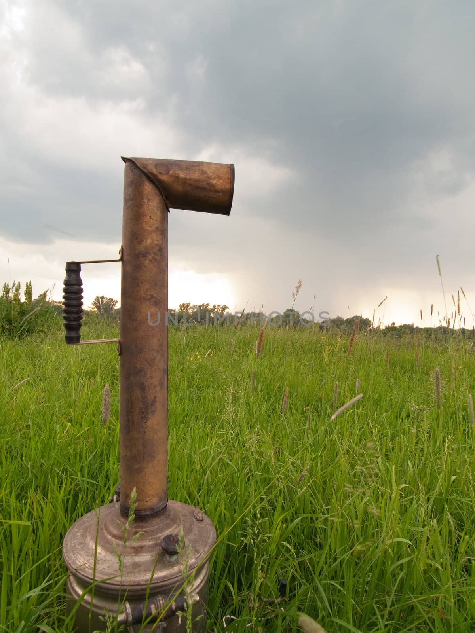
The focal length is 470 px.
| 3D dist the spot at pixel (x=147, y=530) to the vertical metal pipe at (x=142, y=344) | 23.3 centimetres |
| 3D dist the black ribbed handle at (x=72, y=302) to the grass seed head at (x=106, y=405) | 32.0 centimetres |
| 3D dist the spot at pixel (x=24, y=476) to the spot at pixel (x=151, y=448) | 45.0 centimetres |
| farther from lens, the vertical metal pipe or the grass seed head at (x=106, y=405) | the grass seed head |
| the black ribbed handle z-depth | 60.2 centimetres |
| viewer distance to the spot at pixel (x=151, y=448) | 60.6 centimetres |
